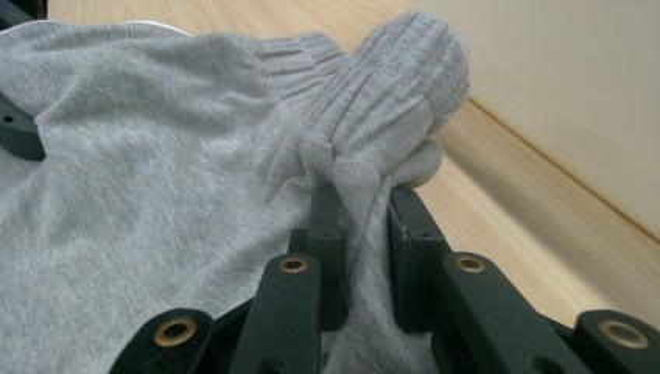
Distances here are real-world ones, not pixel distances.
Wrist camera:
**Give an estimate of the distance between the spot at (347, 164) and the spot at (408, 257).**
Best guess: 31 millimeters.

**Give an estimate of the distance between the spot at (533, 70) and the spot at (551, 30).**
Best guess: 21 millimeters.

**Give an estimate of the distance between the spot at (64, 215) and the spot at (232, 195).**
Best guess: 54 millimeters.

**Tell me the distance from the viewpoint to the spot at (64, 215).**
I'd say 111 millimeters.

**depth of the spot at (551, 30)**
Maybe 140 millimeters.

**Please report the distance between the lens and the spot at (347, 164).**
93 millimeters from the camera.

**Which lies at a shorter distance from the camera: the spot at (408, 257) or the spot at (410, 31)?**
The closer one is the spot at (408, 257).

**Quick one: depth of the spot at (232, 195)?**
127 millimeters from the camera.

